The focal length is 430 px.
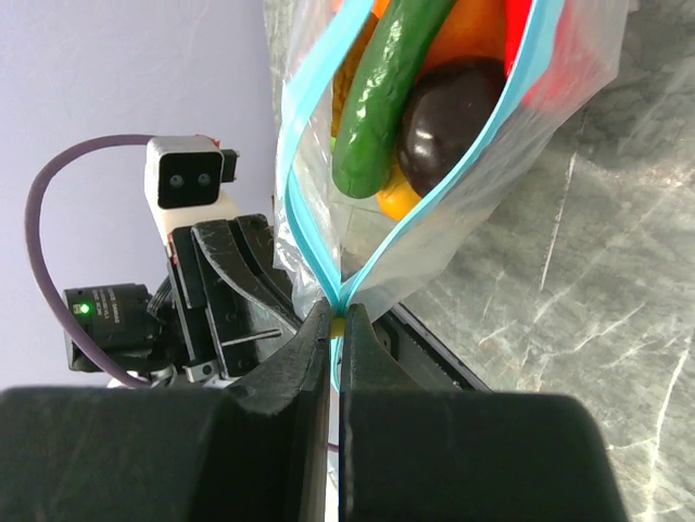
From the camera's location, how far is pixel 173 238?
0.858 feet

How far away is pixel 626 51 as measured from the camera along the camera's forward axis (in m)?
0.182

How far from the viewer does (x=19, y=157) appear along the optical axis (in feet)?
1.765

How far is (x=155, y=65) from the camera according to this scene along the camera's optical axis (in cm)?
56.3

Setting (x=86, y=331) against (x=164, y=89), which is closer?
(x=86, y=331)

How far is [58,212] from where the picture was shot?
0.585 metres

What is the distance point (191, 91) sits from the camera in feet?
1.956

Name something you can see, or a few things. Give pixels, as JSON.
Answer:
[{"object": "orange", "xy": [478, 33]}, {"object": "teal-blue zipper", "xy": [305, 208]}, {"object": "long green pepper", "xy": [380, 98]}]

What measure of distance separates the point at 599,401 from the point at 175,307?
11.27 inches

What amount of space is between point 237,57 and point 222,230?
437 millimetres

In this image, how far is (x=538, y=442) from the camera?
0.101ft

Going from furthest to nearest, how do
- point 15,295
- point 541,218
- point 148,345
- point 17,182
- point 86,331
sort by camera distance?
1. point 15,295
2. point 17,182
3. point 148,345
4. point 86,331
5. point 541,218

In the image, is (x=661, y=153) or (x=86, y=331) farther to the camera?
(x=86, y=331)

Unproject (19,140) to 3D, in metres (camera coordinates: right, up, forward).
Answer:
(-0.424, 0.148, 0.531)

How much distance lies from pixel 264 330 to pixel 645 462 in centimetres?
21.9

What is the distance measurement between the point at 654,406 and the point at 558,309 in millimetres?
66

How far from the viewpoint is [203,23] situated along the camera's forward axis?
0.567 m

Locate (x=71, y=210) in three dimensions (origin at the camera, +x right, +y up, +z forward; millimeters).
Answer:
(-399, 68, 591)
